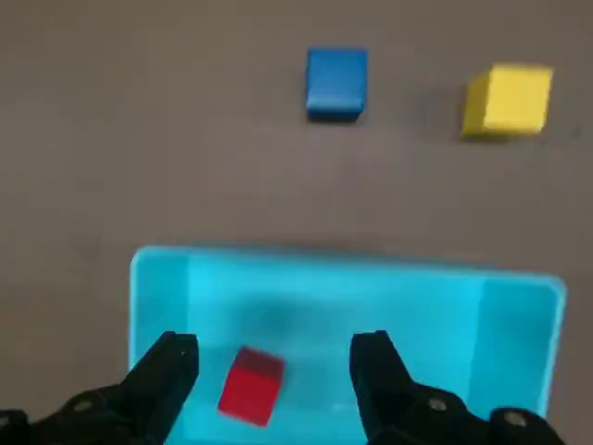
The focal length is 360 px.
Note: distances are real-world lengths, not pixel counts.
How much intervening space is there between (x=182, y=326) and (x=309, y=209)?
17.3 cm

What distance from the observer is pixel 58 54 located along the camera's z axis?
34.6 cm

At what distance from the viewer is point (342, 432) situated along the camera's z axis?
37.9 cm

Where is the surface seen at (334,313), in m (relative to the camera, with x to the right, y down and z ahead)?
(0.035, 0.089, 0.365)

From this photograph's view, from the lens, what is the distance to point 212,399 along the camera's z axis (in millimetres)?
380

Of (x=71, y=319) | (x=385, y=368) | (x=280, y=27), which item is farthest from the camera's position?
(x=71, y=319)

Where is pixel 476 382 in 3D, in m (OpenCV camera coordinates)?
(0.178, 0.157, 0.357)

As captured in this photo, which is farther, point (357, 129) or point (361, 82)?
point (357, 129)

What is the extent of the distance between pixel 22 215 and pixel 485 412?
1.635ft

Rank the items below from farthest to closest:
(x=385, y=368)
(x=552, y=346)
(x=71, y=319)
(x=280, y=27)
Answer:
(x=71, y=319) > (x=280, y=27) > (x=552, y=346) > (x=385, y=368)

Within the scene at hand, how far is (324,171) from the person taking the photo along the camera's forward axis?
1.152 feet

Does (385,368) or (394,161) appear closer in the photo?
(385,368)

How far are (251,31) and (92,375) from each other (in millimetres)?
390

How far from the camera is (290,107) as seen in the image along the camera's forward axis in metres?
0.345

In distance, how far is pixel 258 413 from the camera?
0.328 m

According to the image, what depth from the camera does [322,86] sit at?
297 mm

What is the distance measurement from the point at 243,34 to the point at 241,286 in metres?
0.246

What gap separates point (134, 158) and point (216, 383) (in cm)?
24.6

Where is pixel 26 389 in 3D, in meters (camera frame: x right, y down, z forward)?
(-0.295, 0.177, 0.385)

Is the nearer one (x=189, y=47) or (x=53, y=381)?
(x=189, y=47)

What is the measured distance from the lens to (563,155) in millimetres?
343

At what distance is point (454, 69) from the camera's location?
338 millimetres

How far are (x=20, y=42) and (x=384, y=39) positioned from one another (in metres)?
0.350
